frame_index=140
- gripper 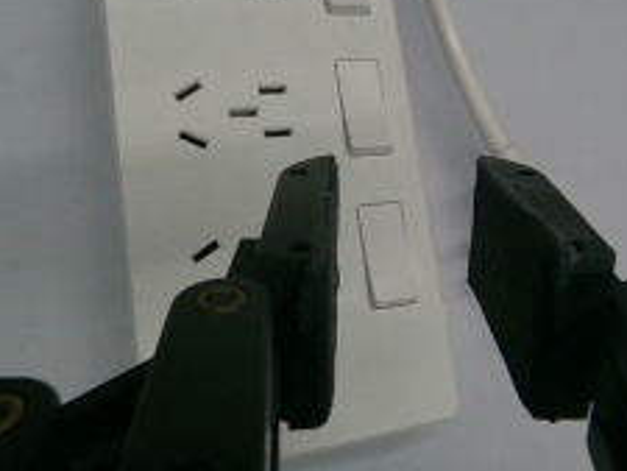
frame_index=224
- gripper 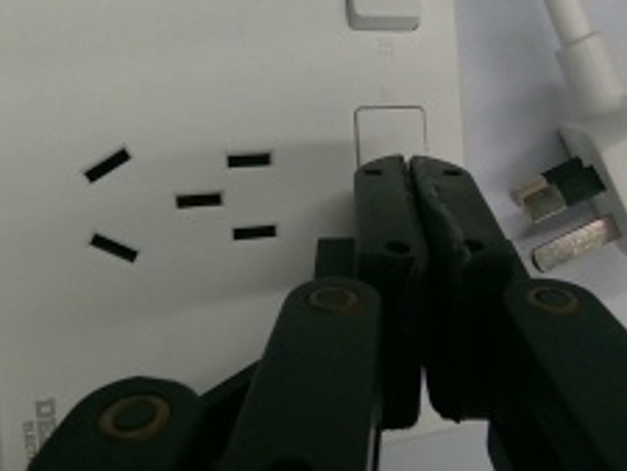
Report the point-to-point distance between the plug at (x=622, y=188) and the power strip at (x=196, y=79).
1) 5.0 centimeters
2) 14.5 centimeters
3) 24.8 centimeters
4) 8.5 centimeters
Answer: 4)
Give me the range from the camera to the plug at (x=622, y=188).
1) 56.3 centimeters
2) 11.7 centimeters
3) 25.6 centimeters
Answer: 2)
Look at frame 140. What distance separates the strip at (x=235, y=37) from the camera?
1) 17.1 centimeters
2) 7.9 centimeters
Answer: 1)
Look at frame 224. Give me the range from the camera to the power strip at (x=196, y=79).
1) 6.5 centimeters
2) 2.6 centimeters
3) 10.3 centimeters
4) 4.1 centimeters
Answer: 3)
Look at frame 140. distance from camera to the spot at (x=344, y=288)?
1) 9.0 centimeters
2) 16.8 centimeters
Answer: 2)
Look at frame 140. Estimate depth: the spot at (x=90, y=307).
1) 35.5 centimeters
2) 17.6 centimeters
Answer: 2)
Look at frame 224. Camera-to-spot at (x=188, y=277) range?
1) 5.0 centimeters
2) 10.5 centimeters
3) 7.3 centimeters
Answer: 2)
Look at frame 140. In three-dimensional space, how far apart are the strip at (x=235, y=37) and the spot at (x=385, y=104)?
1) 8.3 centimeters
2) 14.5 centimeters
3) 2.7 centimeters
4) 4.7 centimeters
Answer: 4)
